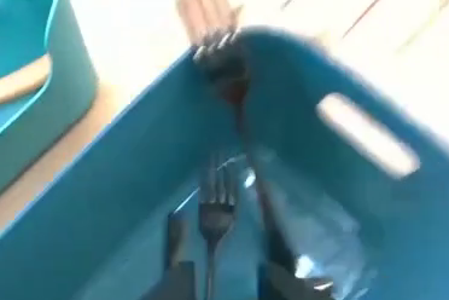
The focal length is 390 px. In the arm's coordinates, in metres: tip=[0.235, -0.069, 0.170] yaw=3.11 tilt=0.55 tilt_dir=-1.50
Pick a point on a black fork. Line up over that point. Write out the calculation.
Black fork: pixel (213, 249)
Spot straight below the gripper: (222, 283)
Offset right in the image ≈ -0.007 m
Offset up in the image ≈ 0.025 m
Image right, in the arm's axes = (cos(yaw), sin(yaw)) = (cos(3.11), sin(3.11)) = (-1.000, 0.032)
Image up, in the arm's axes = (-sin(yaw), cos(yaw)) = (-0.032, -1.000)
Move = offset right · image right + offset up · image up = -0.007 · (-1.000, 0.032) + 0.025 · (-0.032, -1.000) = (0.006, -0.025) m
Target = tip + move = (0.235, -0.069) + (0.006, -0.025) = (0.241, -0.094) m
Distance to move = √(0.006² + (-0.025)²) = 0.026 m
Lined up already (within 0.02 m)? 0.026 ≥ 0.02, so no
